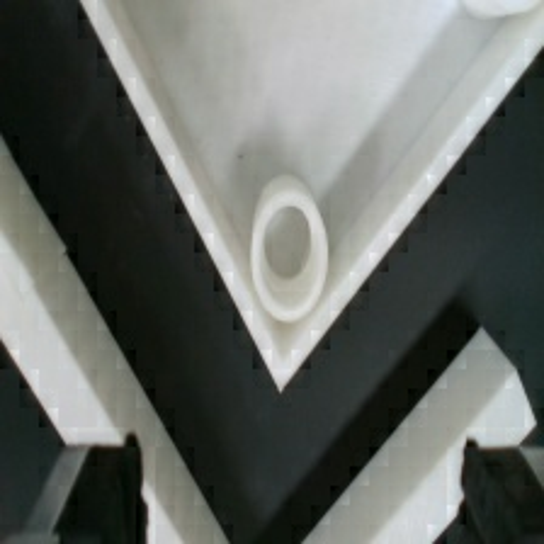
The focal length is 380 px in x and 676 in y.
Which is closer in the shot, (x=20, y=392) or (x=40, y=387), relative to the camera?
(x=40, y=387)

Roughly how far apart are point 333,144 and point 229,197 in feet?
0.167

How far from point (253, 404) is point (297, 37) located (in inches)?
4.16

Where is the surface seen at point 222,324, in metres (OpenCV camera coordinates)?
(-0.027, 0.016, 0.195)

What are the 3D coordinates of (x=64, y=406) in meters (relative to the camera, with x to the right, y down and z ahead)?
(-0.094, 0.035, 0.171)

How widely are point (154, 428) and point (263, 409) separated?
56 millimetres

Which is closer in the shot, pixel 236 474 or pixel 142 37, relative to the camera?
pixel 142 37

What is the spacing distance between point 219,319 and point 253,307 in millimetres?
43

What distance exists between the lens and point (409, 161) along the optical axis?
0.556ft

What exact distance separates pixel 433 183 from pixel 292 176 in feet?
0.200

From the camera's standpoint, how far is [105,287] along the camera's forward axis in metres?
0.189

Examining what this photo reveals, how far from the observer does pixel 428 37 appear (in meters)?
0.172

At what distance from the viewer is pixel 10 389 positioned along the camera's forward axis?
0.651 ft

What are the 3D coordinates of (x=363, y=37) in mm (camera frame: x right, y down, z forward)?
(39, -58, 172)

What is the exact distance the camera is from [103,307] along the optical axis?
191mm

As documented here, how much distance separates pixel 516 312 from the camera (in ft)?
0.658

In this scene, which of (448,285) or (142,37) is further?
(448,285)

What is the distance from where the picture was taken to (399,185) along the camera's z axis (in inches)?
6.45

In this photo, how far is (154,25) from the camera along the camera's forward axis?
6.56 inches

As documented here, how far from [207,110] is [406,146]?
0.092m

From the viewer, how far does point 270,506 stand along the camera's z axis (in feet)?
0.701
